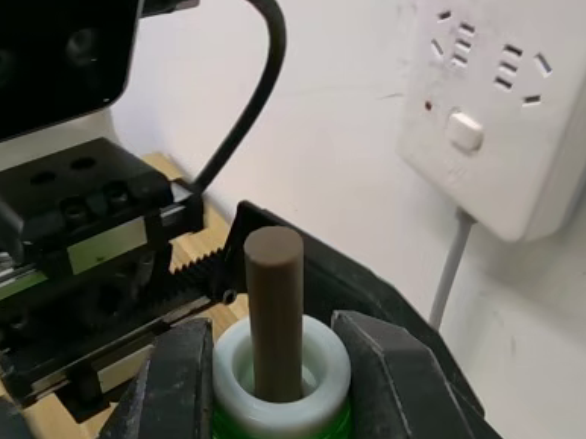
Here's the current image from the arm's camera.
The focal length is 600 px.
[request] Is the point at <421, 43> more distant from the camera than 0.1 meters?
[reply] yep
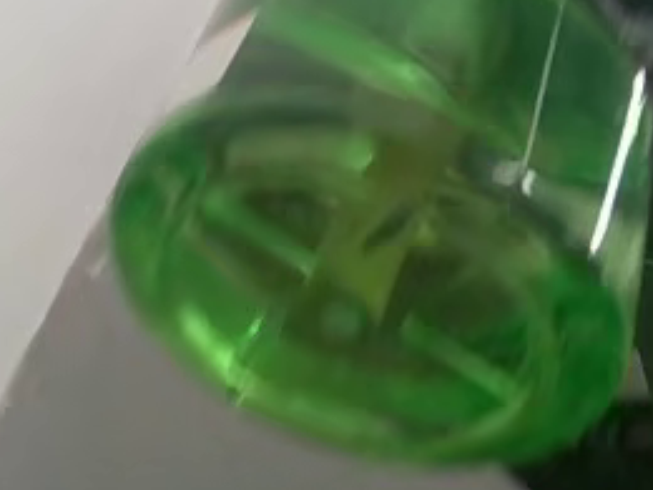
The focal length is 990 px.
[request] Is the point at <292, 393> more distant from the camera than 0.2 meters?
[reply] nope
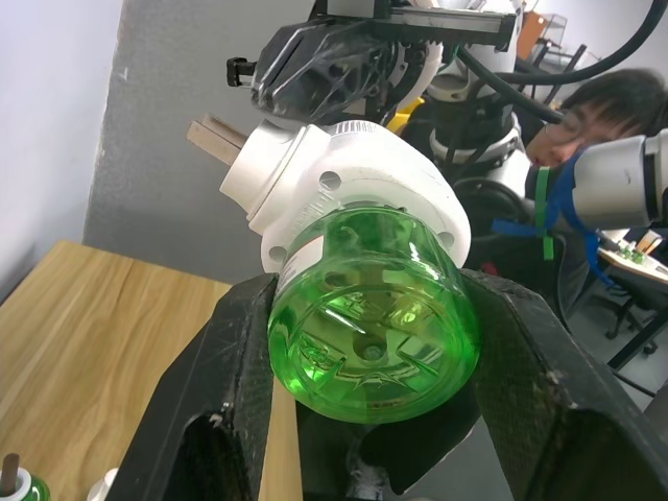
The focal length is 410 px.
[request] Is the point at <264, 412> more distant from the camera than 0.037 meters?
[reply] yep
